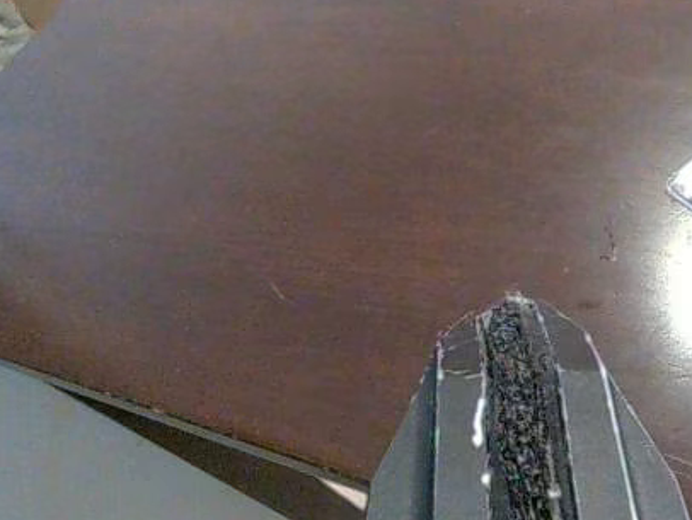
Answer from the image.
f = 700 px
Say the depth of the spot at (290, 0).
~0.316 m

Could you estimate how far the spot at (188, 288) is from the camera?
~0.235 m

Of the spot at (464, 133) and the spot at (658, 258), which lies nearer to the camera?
The spot at (658, 258)

